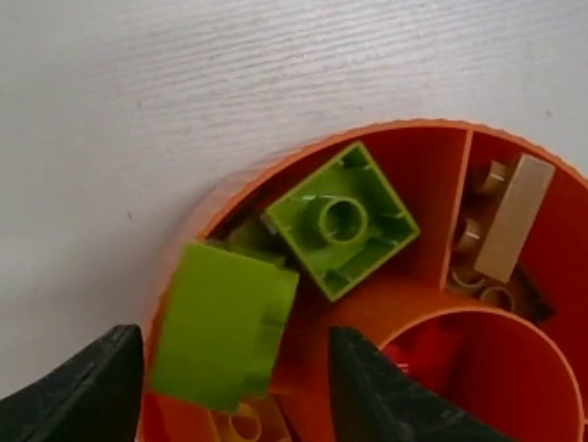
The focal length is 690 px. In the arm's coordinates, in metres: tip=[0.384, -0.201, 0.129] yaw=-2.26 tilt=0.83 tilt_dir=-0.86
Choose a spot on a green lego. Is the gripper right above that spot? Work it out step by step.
Green lego: at (344, 221)
Where the gripper would land: (231, 341)
Error right in the picture ≈ 0.030 m
Error up in the picture ≈ 0.026 m
Picture right, in the arm's axes = (cos(yaw), sin(yaw)) = (cos(-2.26), sin(-2.26)) = (-0.636, -0.772)
Picture up, in the arm's axes = (-sin(yaw), cos(yaw)) = (0.772, -0.636)
Move = error right × picture right + error up × picture up = 0.030 × (-0.636, -0.772) + 0.026 × (0.772, -0.636) = (0.001, -0.040) m
New position = tip + move = (0.384, -0.201) + (0.001, -0.040) = (0.385, -0.241) m
Distance to move = √(0.001² + (-0.040)²) = 0.040 m
Lined up (within 0.02 m)? 0.040 ≥ 0.02, so no
